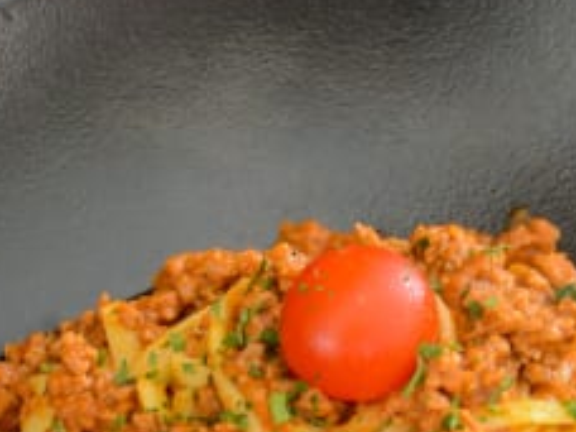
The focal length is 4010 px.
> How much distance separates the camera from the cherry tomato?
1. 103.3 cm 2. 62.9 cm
2
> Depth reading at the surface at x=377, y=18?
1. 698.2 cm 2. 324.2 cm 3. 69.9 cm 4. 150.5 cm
3
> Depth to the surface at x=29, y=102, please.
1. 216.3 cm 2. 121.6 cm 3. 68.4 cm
3
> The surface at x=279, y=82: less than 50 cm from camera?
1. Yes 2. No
2
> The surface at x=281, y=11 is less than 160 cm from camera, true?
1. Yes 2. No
1
